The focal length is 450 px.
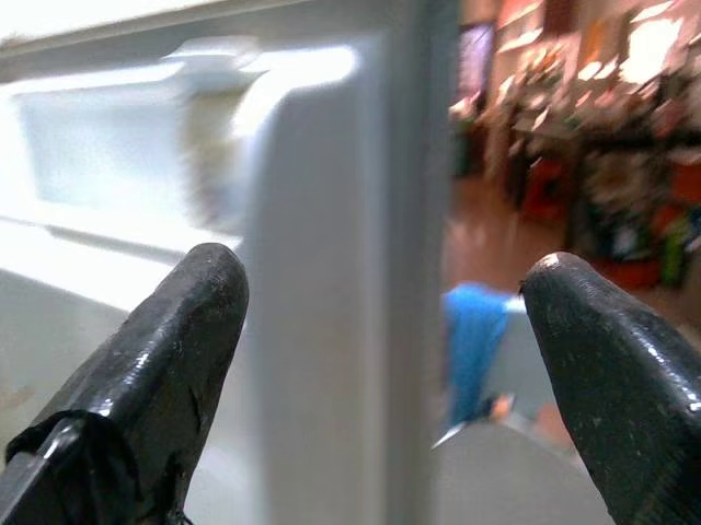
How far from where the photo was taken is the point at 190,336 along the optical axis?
70 mm

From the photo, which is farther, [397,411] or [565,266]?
[397,411]

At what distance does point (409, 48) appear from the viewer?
19.5 centimetres

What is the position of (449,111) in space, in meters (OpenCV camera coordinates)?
(0.046, -0.069, 0.205)

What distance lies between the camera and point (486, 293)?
26.68 inches

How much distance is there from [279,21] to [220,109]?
62mm

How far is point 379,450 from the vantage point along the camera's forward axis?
0.25 metres

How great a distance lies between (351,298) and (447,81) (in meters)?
0.11

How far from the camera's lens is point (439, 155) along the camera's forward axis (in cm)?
21.0

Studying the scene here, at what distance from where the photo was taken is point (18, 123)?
0.37m

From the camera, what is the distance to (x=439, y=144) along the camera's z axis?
0.687 ft

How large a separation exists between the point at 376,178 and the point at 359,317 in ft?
0.23

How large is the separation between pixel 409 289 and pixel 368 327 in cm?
2.8

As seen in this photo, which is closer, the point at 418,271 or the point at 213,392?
the point at 213,392

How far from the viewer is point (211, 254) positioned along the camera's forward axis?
91mm

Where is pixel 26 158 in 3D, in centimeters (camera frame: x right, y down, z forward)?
(-27.7, -8.6, 37.9)

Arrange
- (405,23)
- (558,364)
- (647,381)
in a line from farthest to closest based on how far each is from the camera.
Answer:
(405,23) > (558,364) > (647,381)

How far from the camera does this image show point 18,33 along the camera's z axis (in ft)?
1.16

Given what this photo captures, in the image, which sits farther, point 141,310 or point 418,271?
point 418,271

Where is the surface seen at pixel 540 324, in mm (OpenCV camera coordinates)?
(41, 14, 96)

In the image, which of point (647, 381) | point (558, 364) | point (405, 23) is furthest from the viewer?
point (405, 23)

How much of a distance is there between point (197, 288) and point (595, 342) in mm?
69

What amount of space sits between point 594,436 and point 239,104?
0.19 m
